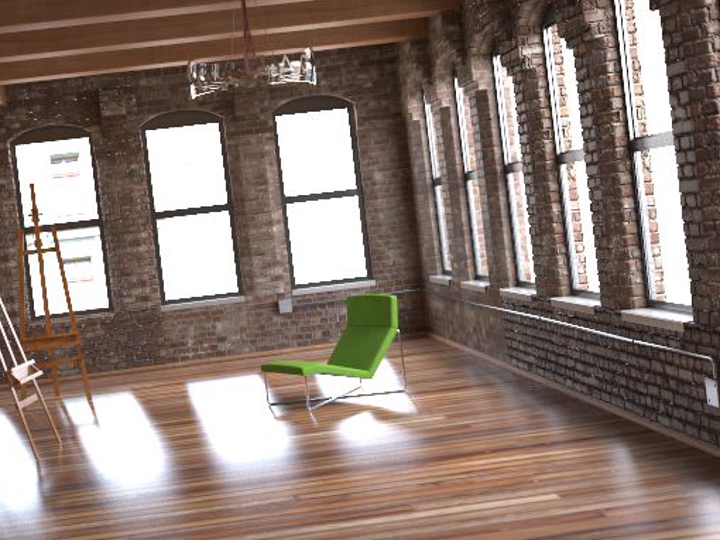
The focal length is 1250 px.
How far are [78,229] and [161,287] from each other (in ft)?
3.75

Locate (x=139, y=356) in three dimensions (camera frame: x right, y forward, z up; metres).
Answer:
(-2.47, 13.87, -0.97)

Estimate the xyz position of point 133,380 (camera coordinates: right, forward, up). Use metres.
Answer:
(-2.37, 12.95, -1.16)

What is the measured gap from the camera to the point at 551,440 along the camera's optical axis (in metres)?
7.62

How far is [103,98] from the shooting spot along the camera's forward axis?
13498mm

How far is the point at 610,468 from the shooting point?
672cm

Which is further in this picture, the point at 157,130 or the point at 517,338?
the point at 157,130

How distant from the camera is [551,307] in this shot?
944cm

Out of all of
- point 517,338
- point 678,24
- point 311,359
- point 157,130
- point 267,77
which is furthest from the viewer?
point 157,130

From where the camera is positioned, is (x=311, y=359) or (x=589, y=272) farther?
(x=311, y=359)

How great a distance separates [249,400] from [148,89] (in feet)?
15.2

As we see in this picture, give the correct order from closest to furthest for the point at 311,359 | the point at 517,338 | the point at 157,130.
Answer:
the point at 517,338 → the point at 311,359 → the point at 157,130

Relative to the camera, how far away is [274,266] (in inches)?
554

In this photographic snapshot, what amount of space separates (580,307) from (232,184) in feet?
20.3

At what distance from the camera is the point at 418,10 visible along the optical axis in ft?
35.4

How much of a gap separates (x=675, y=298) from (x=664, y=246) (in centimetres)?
32

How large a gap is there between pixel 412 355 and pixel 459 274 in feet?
3.04

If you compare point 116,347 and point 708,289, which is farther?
point 116,347

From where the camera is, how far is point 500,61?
9.81 meters

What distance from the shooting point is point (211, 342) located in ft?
45.9

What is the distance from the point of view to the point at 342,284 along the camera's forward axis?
46.5 feet

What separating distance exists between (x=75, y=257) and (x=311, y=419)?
18.1ft

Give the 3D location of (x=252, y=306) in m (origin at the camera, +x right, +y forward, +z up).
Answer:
(-1.22, 14.04, -0.40)
